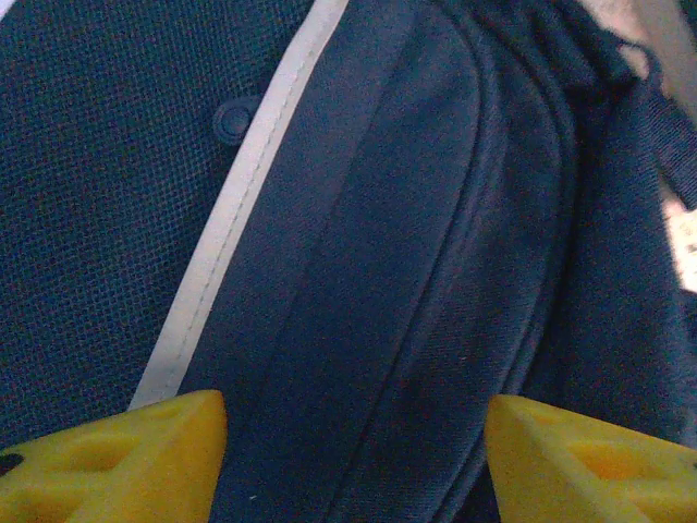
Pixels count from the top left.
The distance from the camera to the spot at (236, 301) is 10.9 centimeters.
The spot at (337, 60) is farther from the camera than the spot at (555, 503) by 4.7 centimeters.
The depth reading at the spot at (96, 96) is 11.8 centimeters.
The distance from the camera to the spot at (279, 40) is 11.4 centimeters.
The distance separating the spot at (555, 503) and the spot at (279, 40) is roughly 12.0 centimeters.
